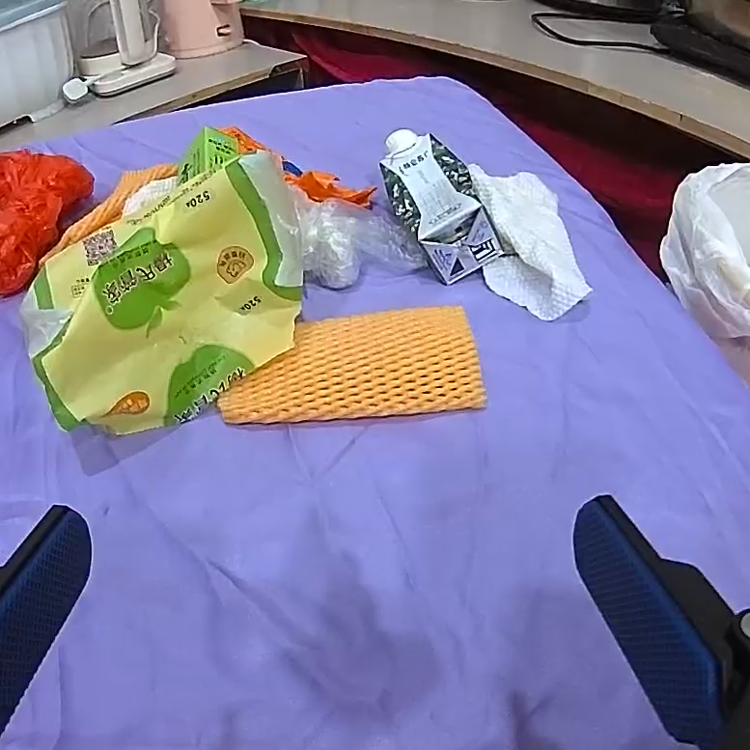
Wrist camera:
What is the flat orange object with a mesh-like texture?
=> A foam fruit sleeve
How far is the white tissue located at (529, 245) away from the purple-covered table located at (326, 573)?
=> I get 243 mm.
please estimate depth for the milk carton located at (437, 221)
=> About 360 mm.
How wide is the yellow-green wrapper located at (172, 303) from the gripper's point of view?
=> Maybe 151 mm.
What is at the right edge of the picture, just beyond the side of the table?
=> It is a bin-like container lined with a white plastic bag.
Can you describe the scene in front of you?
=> You are looking at a table covered with a purple cloth, with discarded packaging and other rubbish gathered toward its far side. Around it are counters holding some household items, and the two jaws of your gripper reach in from the bottom corners.
